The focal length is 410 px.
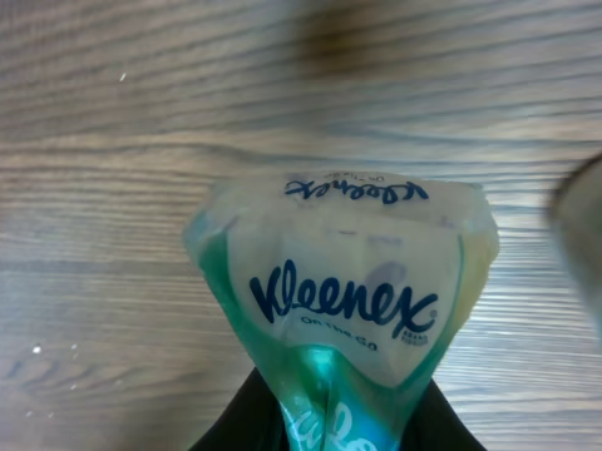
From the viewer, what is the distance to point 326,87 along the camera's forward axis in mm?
162

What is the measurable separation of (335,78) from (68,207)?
0.16 metres

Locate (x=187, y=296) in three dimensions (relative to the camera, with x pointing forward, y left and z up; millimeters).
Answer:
(241, 65, -41)

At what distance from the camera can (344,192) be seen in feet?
0.23

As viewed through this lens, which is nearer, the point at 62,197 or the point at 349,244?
the point at 349,244

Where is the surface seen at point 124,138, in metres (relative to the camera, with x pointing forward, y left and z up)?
(0.193, 0.081, 0.040)

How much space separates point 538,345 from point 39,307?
30.3 centimetres

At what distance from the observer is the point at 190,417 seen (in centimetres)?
31.2

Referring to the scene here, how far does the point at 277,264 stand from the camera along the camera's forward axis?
0.06 meters

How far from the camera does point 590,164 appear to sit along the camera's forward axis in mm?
156

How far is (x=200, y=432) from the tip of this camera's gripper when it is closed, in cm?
27.2

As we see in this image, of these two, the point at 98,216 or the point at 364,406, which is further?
the point at 98,216

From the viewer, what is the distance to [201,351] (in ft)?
0.87

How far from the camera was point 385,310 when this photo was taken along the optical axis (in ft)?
0.20

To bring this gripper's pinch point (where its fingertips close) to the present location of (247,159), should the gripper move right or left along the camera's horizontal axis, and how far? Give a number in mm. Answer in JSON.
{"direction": "left", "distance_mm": 29}

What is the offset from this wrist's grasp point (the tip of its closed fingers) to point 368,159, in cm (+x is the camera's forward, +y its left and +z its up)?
(8.0, -2.4, 6.2)

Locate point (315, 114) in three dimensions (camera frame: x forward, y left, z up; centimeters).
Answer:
(16.9, -0.6, 4.6)

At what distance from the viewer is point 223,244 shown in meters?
0.07

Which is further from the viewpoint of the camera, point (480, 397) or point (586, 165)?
point (480, 397)

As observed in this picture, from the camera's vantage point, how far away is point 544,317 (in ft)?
0.66

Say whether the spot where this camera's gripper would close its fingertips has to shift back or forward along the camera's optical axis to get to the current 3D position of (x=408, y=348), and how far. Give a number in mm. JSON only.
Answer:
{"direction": "back", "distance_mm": 35}

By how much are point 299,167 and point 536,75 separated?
0.10m

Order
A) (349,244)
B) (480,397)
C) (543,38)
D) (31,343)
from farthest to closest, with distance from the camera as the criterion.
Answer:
(31,343), (480,397), (543,38), (349,244)

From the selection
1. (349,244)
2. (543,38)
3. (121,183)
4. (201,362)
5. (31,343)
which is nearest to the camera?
(349,244)

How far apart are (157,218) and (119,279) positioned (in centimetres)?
5.6

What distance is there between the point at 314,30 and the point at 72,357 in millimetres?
276
